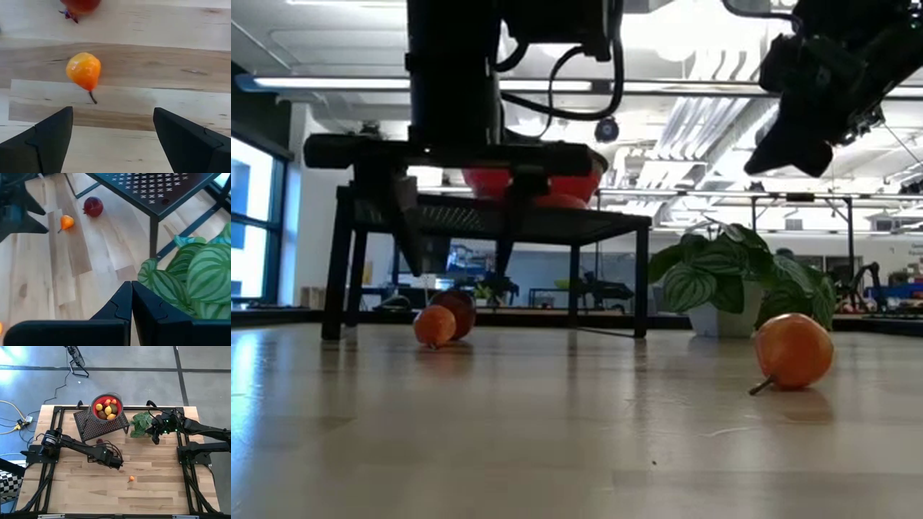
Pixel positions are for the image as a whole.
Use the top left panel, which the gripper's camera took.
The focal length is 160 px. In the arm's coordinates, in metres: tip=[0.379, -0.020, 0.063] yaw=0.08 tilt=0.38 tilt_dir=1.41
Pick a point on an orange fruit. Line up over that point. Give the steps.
Orange fruit: at (84, 70)
Where the gripper would land: (103, 107)
Gap right in the image ≈ -0.019 m
Gap up in the image ≈ 0.035 m
Image right, in the arm's axes = (cos(yaw), sin(yaw)) = (cos(0.08), sin(0.08)) = (0.997, 0.080)
Image up, in the arm's axes = (-sin(yaw), cos(yaw)) = (-0.080, 0.997)
Move = gap right * image right + gap up * image up = -0.019 * (0.997, 0.080) + 0.035 * (-0.080, 0.997) = (-0.022, 0.033) m
Goal = tip + move = (0.379, -0.020) + (-0.022, 0.033) = (0.357, 0.013) m
Distance to move = sqrt((-0.022)^2 + 0.033^2) = 0.040 m
Lined up to begin with (within 0.02 m)? 0.040 >= 0.02, so no
